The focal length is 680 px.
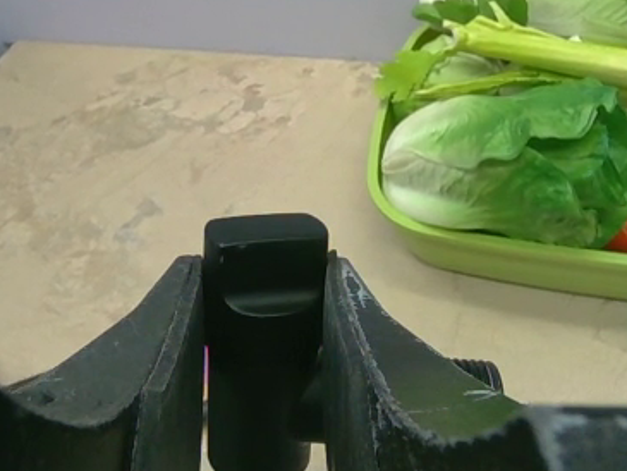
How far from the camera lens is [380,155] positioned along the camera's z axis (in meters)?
0.55

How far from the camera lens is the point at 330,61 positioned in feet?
2.48

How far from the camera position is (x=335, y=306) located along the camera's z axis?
11.3 centimetres

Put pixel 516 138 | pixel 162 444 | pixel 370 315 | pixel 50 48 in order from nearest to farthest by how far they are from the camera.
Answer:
pixel 162 444
pixel 370 315
pixel 516 138
pixel 50 48

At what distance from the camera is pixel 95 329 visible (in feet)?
1.91

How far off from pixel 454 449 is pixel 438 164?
0.42 metres

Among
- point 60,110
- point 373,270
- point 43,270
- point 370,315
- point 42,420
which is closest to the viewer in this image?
point 42,420

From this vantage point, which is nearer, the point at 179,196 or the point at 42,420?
the point at 42,420

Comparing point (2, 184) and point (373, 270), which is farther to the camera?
point (2, 184)

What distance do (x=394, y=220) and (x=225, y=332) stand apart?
0.38 metres

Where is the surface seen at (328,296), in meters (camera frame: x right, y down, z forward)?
(0.003, 0.011, 0.120)

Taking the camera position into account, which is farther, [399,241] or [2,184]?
[2,184]

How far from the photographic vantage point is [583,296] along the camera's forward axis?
52.8cm

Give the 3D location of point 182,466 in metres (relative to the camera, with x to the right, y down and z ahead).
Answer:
(-0.018, 0.032, 0.095)

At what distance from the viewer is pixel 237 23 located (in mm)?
762

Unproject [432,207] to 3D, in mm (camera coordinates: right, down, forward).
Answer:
(83, -21, 483)

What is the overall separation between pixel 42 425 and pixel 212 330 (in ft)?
0.31

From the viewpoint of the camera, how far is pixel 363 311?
0.11 m

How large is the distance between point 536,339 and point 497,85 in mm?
188

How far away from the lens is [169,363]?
88mm

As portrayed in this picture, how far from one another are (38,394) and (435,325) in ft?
1.57

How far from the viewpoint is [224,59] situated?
2.599 feet
